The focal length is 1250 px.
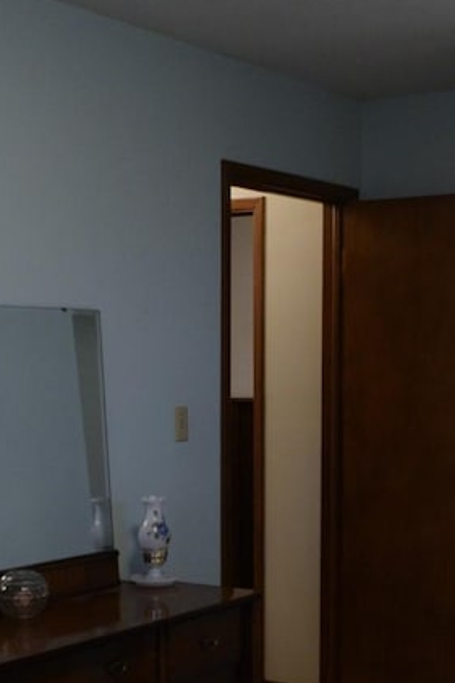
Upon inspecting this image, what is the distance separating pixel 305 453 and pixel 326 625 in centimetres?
71

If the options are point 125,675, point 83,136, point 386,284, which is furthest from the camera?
point 386,284

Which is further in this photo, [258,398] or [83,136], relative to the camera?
[258,398]

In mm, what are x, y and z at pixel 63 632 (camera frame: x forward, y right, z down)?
(3132, -414, 734)

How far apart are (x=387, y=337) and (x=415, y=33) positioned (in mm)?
1243

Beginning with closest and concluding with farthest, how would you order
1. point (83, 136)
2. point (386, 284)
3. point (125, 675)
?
point (125, 675) → point (83, 136) → point (386, 284)

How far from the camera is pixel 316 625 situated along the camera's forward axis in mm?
5107

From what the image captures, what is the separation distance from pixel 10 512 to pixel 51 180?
3.17ft

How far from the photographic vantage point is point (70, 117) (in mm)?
3792

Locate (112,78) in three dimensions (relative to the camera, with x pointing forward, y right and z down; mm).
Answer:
(3943, -345, -792)

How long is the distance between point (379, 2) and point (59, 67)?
3.09 feet

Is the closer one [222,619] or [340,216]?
[222,619]

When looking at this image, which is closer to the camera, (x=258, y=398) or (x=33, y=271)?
(x=33, y=271)

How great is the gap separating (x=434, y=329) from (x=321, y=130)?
0.88m

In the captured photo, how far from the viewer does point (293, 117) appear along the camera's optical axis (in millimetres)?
4735

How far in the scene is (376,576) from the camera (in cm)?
482

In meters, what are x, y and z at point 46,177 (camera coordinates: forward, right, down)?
(3.70, -0.52, -0.46)

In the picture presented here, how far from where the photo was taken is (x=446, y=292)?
4.68m

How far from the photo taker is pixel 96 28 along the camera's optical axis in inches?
153

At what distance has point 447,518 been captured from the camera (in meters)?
4.63

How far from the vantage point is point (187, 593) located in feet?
12.0

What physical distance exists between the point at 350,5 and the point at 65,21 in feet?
2.71

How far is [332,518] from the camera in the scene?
4971 mm
